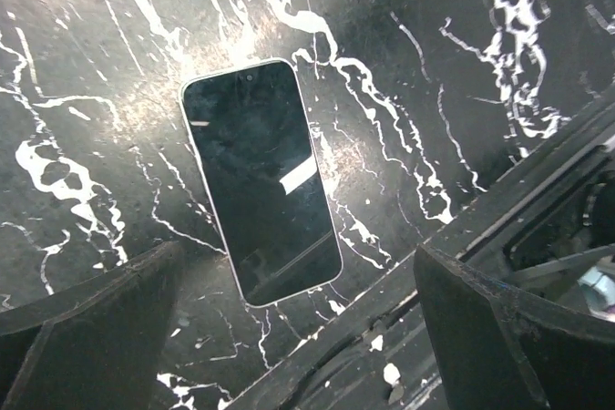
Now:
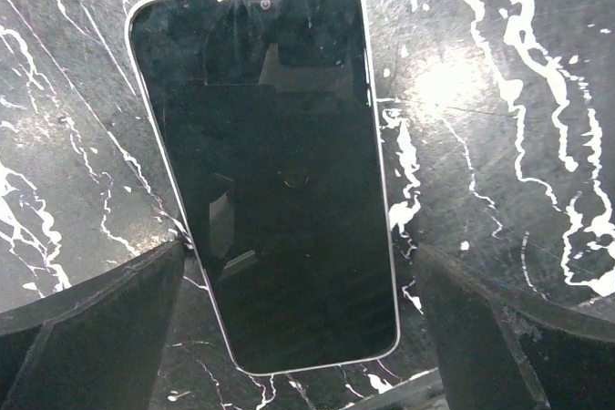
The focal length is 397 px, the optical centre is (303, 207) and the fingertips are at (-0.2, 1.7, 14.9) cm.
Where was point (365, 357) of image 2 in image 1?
[322, 282]
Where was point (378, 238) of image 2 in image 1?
[325, 208]
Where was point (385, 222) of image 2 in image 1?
[325, 195]
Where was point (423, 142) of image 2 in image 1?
[333, 143]
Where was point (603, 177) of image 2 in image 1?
[426, 154]
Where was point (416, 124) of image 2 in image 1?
[328, 134]
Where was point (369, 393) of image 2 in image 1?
[331, 316]
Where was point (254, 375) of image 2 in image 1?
[258, 307]
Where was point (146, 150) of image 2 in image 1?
[181, 161]
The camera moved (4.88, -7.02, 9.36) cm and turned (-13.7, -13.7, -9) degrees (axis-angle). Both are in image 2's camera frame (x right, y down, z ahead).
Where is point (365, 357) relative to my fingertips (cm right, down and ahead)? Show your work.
Same point in image 1: (322, 282)
Lens distortion: small
Without the rotation = (322, 282) rotated by (13.7, 13.7, 9) degrees = (414, 197)
Shift in y = 197 - 357 = -160 px
Pixels from centre = 197 - 207 = -10 px
Depth = (focal length · move down - pixels from centre · move ahead) / shift = (397 · (-7.02) - (-10) · 9.36) / (-160) = (-2786.94 - (-93.6)) / (-160) = -2693.34 / (-160) = 16.8 cm
Right of the camera = (x - centre x) · depth / focal length = (365 - 303) · 16.8 / 397 = 2.6 cm
Down from the camera = (y - centre y) · depth / focal length = (357 - 207) · 16.8 / 397 = 6.3 cm
From the fingertips = (right, down, depth) - fingertips = (2.6, 6.3, 16.8) - (-0.2, 1.7, 14.9) = (2.8, 4.6, 1.9) cm
Between the fingers? no
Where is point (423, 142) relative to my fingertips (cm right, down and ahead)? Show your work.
Same point in image 1: (333, 143)
Lens distortion: small
Without the rotation = (333, 143) rotated by (13.7, 13.7, 9) degrees = (457, 48)
Shift in y = 48 - 142 = -94 px
Pixels from centre = 48 - 207 = -159 px
Depth = (focal length · move down - pixels from centre · move ahead) / shift = (397 · (-7.02) - (-159) · 9.36) / (-94) = (-2786.94 - (-1488.24)) / (-94) = -1298.7 / (-94) = 13.8 cm
Right of the camera = (x - centre x) · depth / focal length = (423 - 303) · 13.8 / 397 = 4.2 cm
Down from the camera = (y - centre y) · depth / focal length = (142 - 207) · 13.8 / 397 = -2.3 cm
From the fingertips = (right, down, depth) - fingertips = (4.2, -2.3, 13.8) - (-0.2, 1.7, 14.9) = (4.4, -4.0, -1.1) cm
Between the fingers? no
